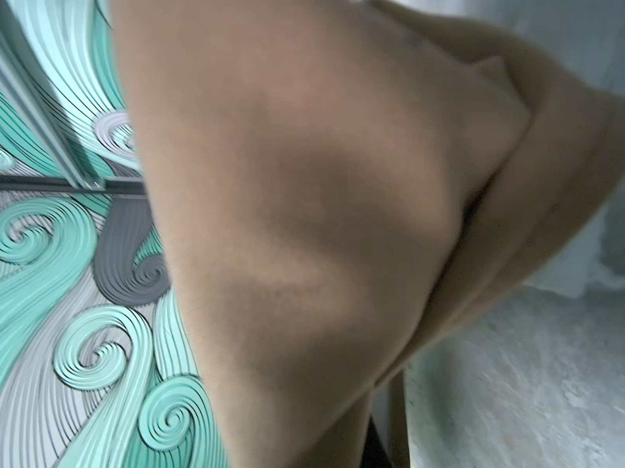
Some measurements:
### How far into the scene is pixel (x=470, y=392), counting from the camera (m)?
Somewhere near 0.133 m.

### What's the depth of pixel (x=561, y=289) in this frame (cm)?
10.2 cm.

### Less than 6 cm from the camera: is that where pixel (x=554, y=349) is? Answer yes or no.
no

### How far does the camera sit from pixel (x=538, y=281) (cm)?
The depth is 10.8 cm.

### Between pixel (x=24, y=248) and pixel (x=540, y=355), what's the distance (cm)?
About 85.7 cm apart.

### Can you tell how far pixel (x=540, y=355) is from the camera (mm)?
That's 108 mm.

